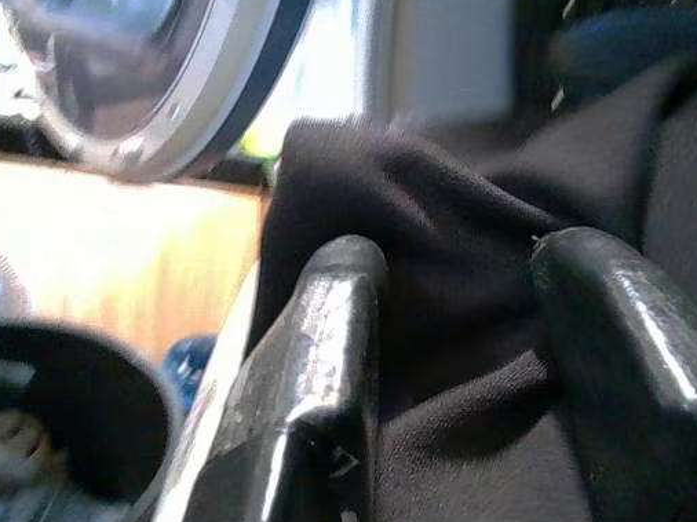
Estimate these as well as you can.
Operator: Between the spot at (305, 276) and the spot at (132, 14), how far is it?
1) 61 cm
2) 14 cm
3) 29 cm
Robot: 3)
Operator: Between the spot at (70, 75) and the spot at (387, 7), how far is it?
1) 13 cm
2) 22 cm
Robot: 2)
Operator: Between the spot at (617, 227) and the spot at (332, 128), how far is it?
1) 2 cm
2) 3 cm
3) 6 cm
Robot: 3)
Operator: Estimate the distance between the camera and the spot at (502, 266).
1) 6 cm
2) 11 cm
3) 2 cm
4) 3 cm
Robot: 2)
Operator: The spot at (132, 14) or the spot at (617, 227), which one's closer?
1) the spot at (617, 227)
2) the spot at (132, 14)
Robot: 1)
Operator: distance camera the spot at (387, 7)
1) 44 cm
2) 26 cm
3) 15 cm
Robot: 2)
